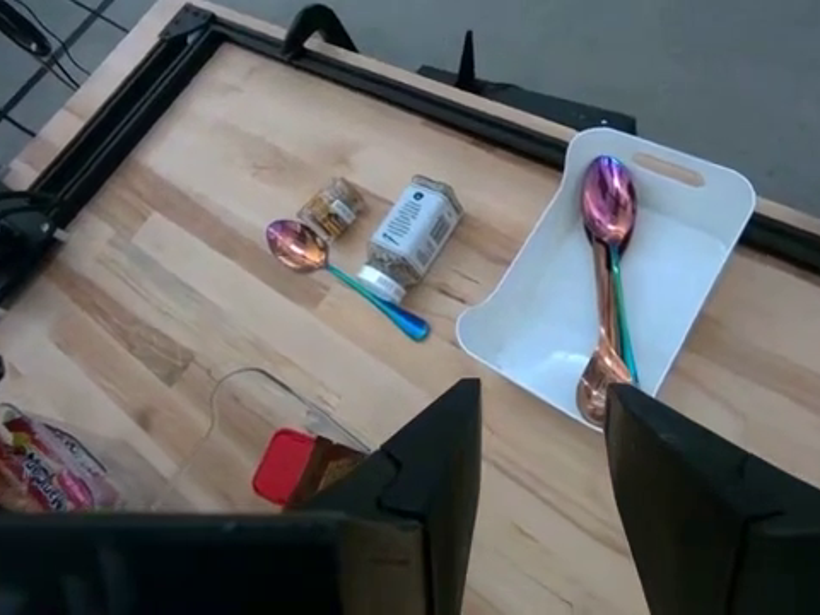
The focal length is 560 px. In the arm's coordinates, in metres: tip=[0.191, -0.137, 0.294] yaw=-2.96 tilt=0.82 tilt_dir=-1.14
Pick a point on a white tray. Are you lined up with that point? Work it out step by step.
White tray: pixel (525, 332)
Where the gripper would land if it went straight down: (624, 519)
Offset right in the image ~ -0.065 m
Offset up in the image ~ 0.143 m
Image right, in the arm's axes = (cos(yaw), sin(yaw)) = (cos(-2.96), sin(-2.96)) = (-0.984, -0.181)
Image up, in the arm's axes = (-sin(yaw), cos(yaw)) = (0.181, -0.984)
Move = offset right * image right + offset up * image up = -0.065 * (-0.984, -0.181) + 0.143 * (0.181, -0.984) = (0.090, -0.129) m
New position = tip + move = (0.191, -0.137) + (0.090, -0.129) = (0.281, -0.266) m
Length of the move = sqrt(0.090**2 + (-0.129)**2) = 0.157 m
Lined up (within 0.02 m)? 0.157 >= 0.02, so no
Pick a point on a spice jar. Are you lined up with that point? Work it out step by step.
Spice jar: pixel (409, 240)
Where the gripper would land if it went straight down: (624, 519)
Offset right in the image ~ -0.154 m
Offset up in the image ~ 0.220 m
Image right, in the arm's axes = (cos(yaw), sin(yaw)) = (cos(-2.96), sin(-2.96)) = (-0.984, -0.181)
Image up, in the arm's axes = (-sin(yaw), cos(yaw)) = (0.181, -0.984)
Move = offset right * image right + offset up * image up = -0.154 * (-0.984, -0.181) + 0.220 * (0.181, -0.984) = (0.191, -0.189) m
New position = tip + move = (0.191, -0.137) + (0.191, -0.189) = (0.382, -0.326) m
Length of the move = sqrt(0.191**2 + (-0.189)**2) = 0.269 m
Lined up (within 0.02 m)? 0.269 >= 0.02, so no
